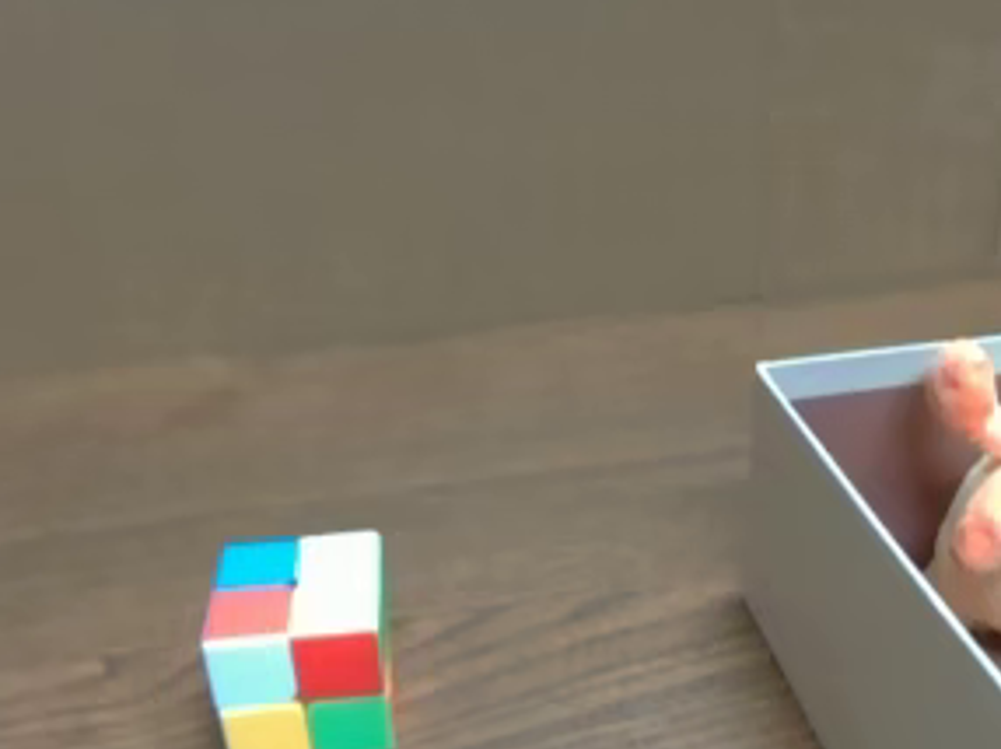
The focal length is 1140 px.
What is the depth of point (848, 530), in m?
0.30
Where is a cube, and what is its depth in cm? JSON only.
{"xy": [292, 614], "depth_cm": 32.2}
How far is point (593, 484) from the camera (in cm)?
47.5
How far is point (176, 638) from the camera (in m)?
0.40
